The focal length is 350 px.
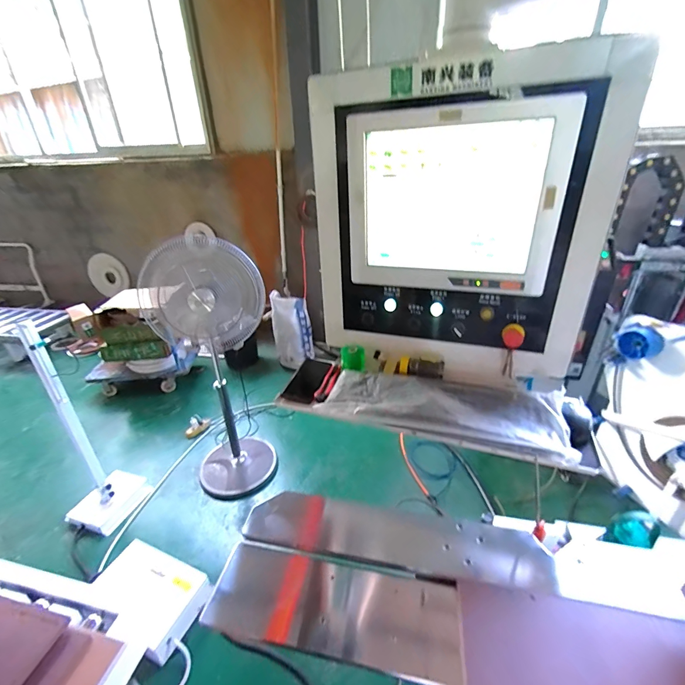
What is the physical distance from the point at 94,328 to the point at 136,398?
531mm

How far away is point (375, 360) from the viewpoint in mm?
915

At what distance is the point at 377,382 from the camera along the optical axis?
0.810m

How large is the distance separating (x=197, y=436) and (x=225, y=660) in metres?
1.175

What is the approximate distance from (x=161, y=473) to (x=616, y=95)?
7.351ft

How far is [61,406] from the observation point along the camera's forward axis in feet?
4.884

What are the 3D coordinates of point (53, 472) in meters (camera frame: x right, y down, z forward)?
(-1.523, 0.685, 1.860)

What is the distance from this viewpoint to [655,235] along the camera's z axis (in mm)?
1784

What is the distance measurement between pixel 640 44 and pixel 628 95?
6.4 cm

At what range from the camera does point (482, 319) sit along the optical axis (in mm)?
807

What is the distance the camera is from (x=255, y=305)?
60.46 inches

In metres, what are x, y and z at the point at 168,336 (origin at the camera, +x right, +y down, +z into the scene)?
(-1.148, -0.037, 2.329)

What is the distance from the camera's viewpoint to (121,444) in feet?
6.915

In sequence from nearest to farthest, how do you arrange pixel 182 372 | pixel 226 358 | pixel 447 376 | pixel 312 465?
pixel 447 376
pixel 312 465
pixel 182 372
pixel 226 358

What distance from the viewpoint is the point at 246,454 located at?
6.490 feet

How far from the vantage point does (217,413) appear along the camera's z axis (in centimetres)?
233.8

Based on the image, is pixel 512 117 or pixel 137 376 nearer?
pixel 512 117

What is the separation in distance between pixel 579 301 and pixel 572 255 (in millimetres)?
97

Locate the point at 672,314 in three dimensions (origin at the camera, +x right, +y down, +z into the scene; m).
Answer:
(1.629, -0.140, 1.740)

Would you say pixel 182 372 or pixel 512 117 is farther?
pixel 182 372

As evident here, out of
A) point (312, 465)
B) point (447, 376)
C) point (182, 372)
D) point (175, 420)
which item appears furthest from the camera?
point (182, 372)

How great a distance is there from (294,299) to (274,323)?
24.8 cm
